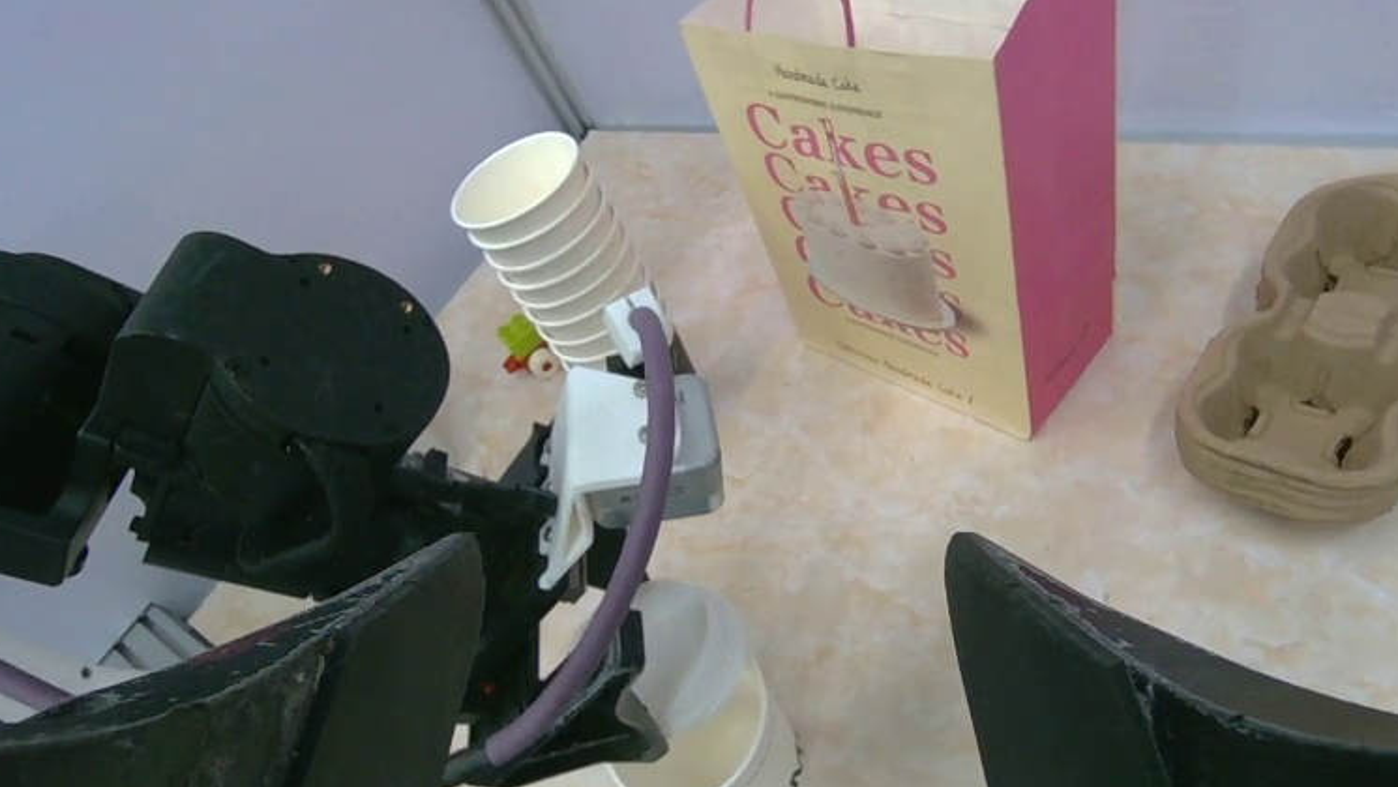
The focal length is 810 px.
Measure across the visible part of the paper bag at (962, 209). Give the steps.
True span ≈ 22.8 cm
Edges: (752, 209), (1114, 209)
Span in pixels = 1114 - 752 = 362 px
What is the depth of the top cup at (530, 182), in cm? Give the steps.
True span ≈ 8.4 cm
Edges: (463, 228), (577, 152)
Span in pixels = √((577 - 463)² + (228 - 152)²) = 137 px
Distance from the camera = focal length × true span / span in pixels = 810 × 8.4 / 137 = 49.7 cm
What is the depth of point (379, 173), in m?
0.87
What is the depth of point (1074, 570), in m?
0.48
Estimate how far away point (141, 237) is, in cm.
70.9
